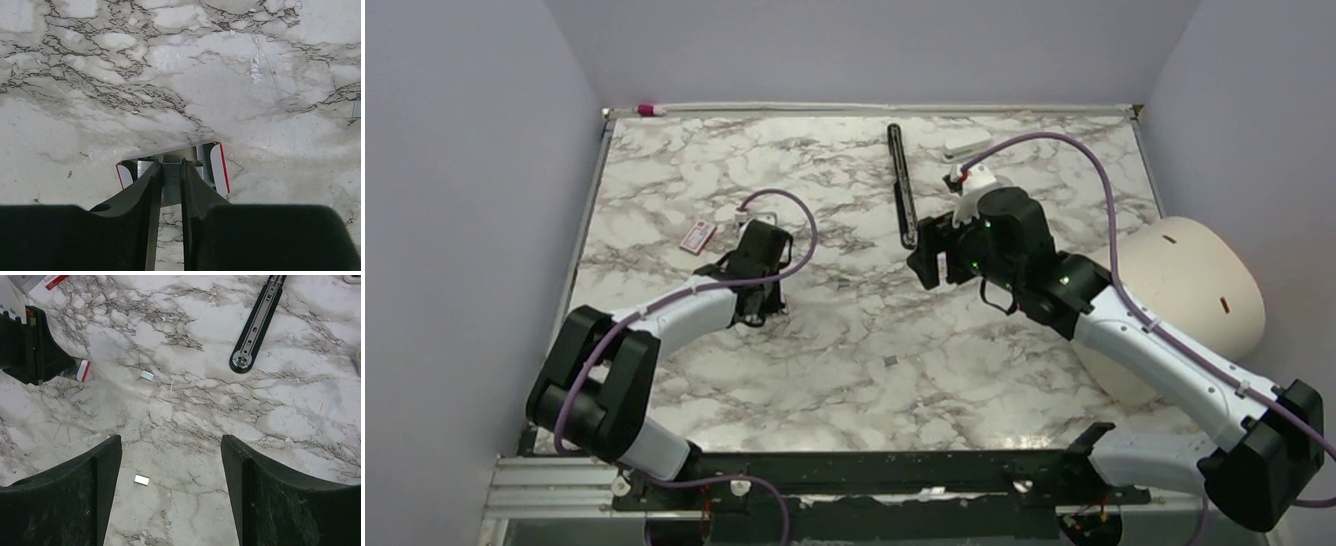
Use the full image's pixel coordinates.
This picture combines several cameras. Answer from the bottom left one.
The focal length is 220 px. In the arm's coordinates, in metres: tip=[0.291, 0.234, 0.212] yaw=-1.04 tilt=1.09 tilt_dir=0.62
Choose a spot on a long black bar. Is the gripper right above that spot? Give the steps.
Long black bar: at (258, 323)
Spot straight below the gripper: (196, 448)
Offset right in the image ≈ 0.098 m
Offset up in the image ≈ 0.181 m
Image right, in the arm's axes = (cos(yaw), sin(yaw)) = (cos(-1.04), sin(-1.04)) = (0.506, -0.862)
Image up, in the arm's axes = (-sin(yaw), cos(yaw)) = (0.862, 0.506)
Move = offset right · image right + offset up · image up = 0.098 · (0.506, -0.862) + 0.181 · (0.862, 0.506) = (0.206, 0.007) m
New position = tip + move = (0.291, 0.234) + (0.206, 0.007) = (0.497, 0.241) m
Distance to move = √(0.206² + 0.007²) = 0.206 m
Lined up (within 0.02 m)? 0.206 ≥ 0.02, so no
